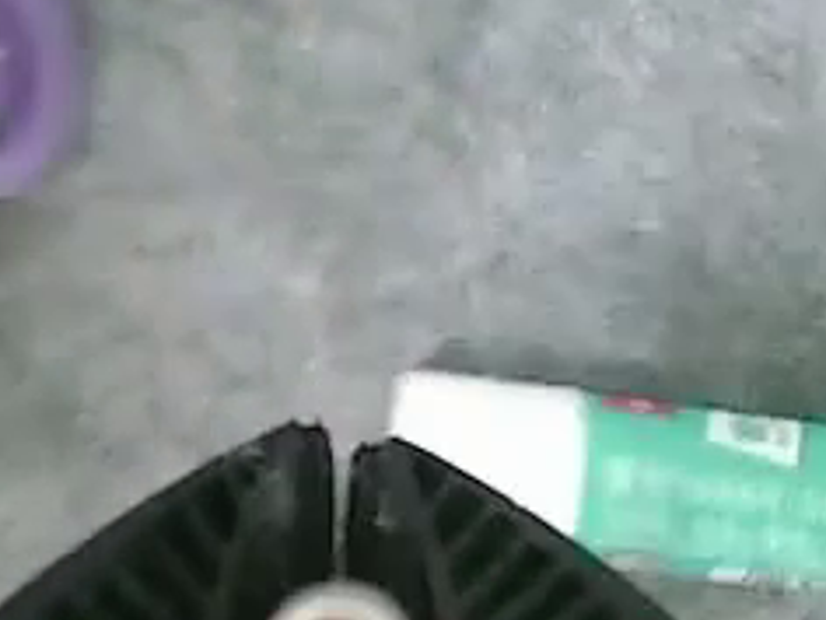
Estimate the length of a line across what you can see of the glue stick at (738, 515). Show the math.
Actual size ≈ 2.0 cm
Opposite edges: (729, 584), (752, 414)
Size in pixels = sqrt((752 - 729)^2 + (584 - 414)^2) = 172 px
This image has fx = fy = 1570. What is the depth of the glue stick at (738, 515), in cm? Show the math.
Depth = focal length * actual size / size in pixels = 1570 * 2.0 / 172 = 18.3 cm
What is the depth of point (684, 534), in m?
0.181
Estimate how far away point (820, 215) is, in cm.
19.8
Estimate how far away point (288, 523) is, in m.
0.118
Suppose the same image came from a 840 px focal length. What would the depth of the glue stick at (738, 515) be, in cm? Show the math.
Depth = focal length * actual size / size in pixels = 840 * 2.0 / 172 = 9.8 cm
